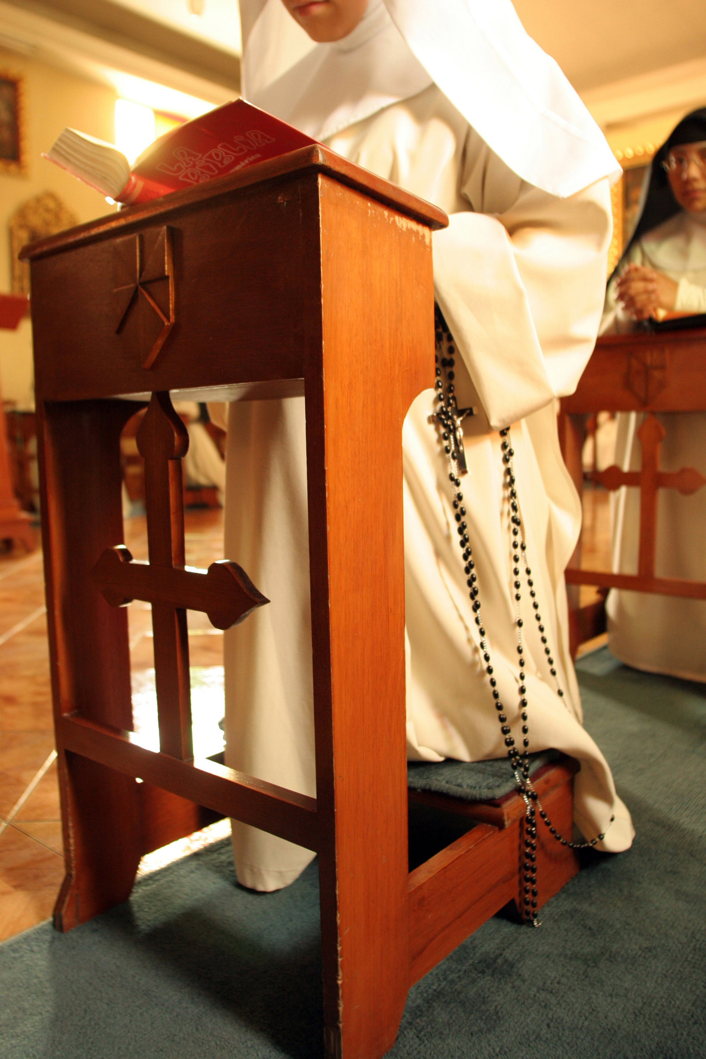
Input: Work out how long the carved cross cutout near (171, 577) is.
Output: Roughly 15.2 in at its longest.
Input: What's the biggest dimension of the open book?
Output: Maybe 10.4 in.
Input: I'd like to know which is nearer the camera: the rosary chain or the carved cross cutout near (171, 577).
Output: The carved cross cutout, it seems.
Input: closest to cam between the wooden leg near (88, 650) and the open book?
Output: It looks like the open book is nearer.
